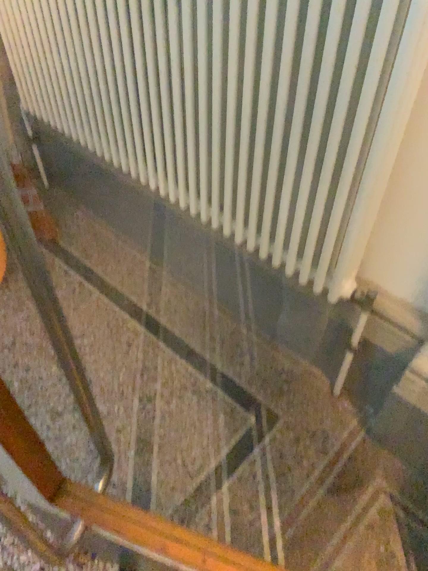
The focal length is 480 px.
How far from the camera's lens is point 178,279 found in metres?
1.87

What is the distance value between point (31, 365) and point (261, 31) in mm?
1233

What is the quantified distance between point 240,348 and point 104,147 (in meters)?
0.84

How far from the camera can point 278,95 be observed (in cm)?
101

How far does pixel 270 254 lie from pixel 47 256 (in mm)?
1038

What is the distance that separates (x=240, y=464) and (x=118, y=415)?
1.32ft

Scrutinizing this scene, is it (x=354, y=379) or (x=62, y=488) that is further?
(x=354, y=379)

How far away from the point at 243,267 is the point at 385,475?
738mm

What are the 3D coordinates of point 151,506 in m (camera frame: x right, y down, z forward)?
(-0.17, 0.62, 1.29)

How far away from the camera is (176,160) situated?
1407 millimetres

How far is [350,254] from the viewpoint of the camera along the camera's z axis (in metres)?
1.08

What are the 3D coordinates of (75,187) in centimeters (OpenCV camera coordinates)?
(-62, -42, 215)

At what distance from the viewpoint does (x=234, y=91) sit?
109cm

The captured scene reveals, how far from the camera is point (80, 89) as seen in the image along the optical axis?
5.01 feet

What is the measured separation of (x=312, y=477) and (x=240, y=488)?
0.20m

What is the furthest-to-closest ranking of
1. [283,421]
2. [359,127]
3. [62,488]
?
[283,421]
[62,488]
[359,127]

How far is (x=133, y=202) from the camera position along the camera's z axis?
1.87 m

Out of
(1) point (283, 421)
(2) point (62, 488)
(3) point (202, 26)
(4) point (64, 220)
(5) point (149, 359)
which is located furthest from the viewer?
(4) point (64, 220)

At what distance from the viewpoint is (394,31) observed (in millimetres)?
619

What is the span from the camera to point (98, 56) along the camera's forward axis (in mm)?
1343

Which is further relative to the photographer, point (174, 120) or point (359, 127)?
point (174, 120)

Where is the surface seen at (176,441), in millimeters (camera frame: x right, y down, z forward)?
(-110, 481, 1413)

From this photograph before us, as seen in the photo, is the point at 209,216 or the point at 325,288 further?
the point at 209,216
